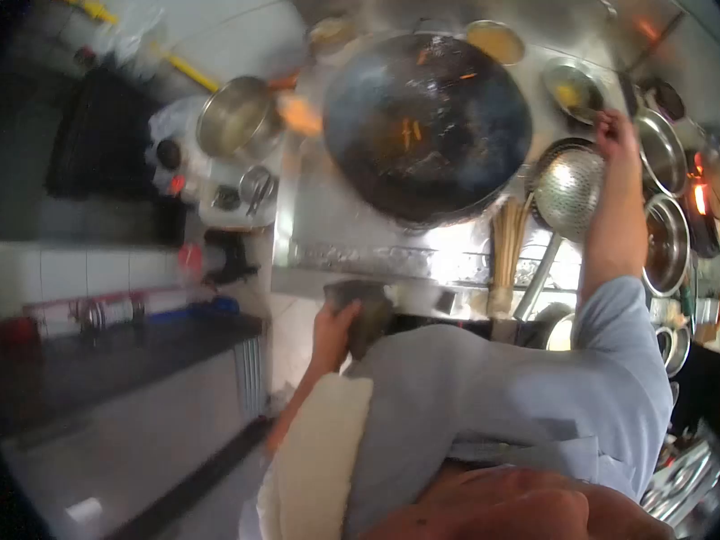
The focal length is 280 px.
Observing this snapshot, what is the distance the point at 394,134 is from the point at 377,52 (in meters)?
0.223

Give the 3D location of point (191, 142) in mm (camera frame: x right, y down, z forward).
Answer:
(-759, -550, 962)

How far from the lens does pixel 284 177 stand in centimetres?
73.8

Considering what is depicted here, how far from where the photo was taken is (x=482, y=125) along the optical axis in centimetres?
51.6

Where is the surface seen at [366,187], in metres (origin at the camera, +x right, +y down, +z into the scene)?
(0.013, -0.189, 0.620)

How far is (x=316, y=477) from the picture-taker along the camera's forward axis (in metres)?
0.187

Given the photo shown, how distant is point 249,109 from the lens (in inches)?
27.21

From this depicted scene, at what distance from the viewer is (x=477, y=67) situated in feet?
1.574

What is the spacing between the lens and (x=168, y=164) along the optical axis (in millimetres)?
944

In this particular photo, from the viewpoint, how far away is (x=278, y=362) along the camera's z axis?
4.728ft

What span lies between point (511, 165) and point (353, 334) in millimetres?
460

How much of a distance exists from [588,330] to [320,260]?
0.630 meters

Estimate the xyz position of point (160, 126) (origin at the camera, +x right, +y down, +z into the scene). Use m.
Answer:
(-0.907, -0.617, 0.868)

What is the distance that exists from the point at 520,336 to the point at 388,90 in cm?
90.4

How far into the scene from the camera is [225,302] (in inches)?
53.58

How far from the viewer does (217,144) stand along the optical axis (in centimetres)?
79.1

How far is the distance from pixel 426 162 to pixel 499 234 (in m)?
0.234

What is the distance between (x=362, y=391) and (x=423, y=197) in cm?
46.5
